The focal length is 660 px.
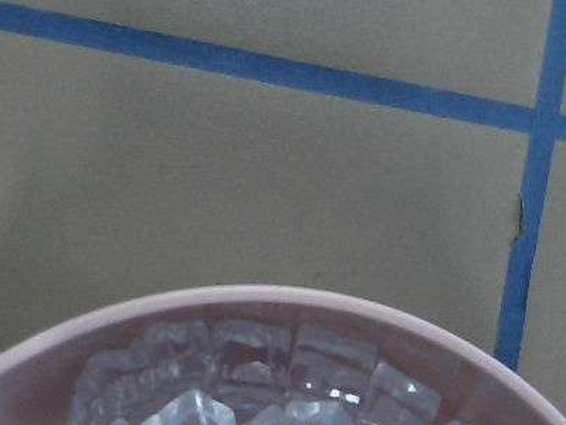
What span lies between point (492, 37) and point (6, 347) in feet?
0.693

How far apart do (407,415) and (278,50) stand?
133mm

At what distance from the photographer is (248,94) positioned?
0.238 m

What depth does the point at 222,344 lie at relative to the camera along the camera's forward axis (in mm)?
190

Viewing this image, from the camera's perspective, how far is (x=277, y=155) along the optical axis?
0.240 metres

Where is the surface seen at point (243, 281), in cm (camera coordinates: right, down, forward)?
(-1.4, 2.5, 23.7)

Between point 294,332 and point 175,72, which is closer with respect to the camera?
point 294,332

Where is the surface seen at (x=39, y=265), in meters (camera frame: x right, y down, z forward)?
(-0.086, 0.019, 0.225)

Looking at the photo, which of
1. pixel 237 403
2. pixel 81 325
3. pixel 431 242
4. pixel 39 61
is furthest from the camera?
pixel 431 242

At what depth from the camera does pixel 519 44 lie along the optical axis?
0.838 ft

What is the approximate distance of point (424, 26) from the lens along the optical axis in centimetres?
24.9

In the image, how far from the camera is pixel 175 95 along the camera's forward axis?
234mm

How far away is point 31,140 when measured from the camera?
0.226 metres

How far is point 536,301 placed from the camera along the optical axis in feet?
0.836

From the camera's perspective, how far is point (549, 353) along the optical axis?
0.255 m

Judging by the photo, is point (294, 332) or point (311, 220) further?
point (311, 220)

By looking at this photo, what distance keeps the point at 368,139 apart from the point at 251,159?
44 millimetres

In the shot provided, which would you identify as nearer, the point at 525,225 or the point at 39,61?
the point at 39,61

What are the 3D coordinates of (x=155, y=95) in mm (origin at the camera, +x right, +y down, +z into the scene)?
(-46, -42, 233)

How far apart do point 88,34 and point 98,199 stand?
0.059 meters

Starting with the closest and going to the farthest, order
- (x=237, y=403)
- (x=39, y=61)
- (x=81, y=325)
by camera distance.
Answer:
(x=81, y=325), (x=237, y=403), (x=39, y=61)

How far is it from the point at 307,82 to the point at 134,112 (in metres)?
0.064

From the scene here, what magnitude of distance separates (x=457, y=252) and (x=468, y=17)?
89 mm
